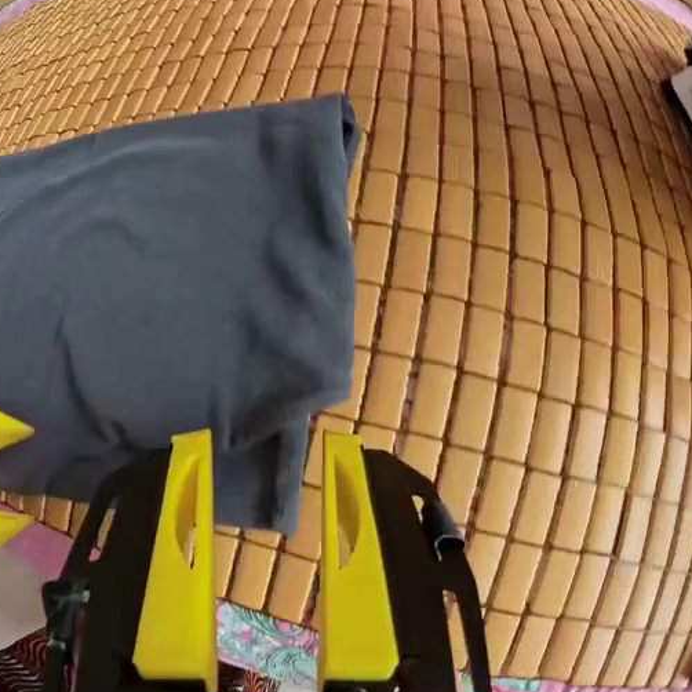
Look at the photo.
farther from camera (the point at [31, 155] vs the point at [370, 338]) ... The point at [31, 155]
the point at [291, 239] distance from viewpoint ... 22.7 centimetres
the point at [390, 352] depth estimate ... 21.2 centimetres
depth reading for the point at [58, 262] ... 23.5 centimetres
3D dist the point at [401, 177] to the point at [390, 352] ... 11.7 centimetres
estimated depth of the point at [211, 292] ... 22.2 centimetres
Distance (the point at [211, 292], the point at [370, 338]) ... 9.6 centimetres
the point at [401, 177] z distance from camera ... 24.4 centimetres
